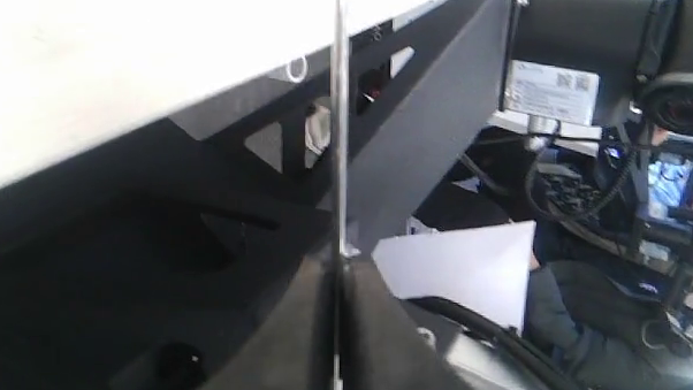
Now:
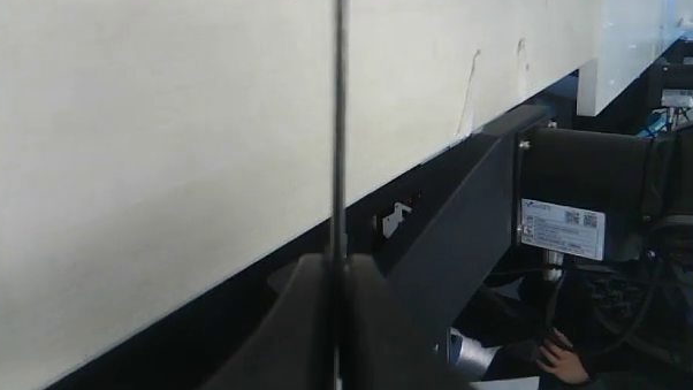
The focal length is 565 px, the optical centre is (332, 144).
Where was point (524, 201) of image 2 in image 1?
[515, 63]
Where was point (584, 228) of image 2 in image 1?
[574, 92]
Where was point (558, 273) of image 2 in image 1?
[541, 142]
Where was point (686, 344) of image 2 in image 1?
[632, 235]
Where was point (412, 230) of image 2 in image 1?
[399, 89]
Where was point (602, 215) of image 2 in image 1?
[596, 77]
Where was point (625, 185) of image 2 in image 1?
[624, 44]
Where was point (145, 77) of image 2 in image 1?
out of view
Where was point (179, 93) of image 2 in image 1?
out of view
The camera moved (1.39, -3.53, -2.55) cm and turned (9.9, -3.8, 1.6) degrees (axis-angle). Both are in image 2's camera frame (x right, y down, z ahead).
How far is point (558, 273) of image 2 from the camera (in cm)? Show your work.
In image 1: (541, 142)
Lens distortion: small
Corrected for the turn = (541, 142) rotated by (-9.9, 3.8, -1.6) degrees = (589, 235)
Shift in y = 235 - 273 = -38 px
Pixels from centre = 235 - 144 = 91 px
Depth = (focal length · move down - pixels from centre · move ahead) / shift = (565 · (-3.53) - 91 · (-2.55)) / (-38) = (-1994.45 - (-232.05)) / (-38) = -1762.4 / (-38) = 46.4 cm
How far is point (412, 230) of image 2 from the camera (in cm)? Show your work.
In image 1: (399, 89)
Lens distortion: small
Corrected for the turn = (399, 89) rotated by (-9.9, 3.8, -1.6) degrees = (437, 184)
Shift in y = 184 - 230 = -46 px
Pixels from centre = 184 - 144 = 40 px
Depth = (focal length · move down - pixels from centre · move ahead) / shift = (565 · (-3.53) - 40 · (-2.55)) / (-46) = (-1994.45 - (-102)) / (-46) = -1892.45 / (-46) = 41.1 cm
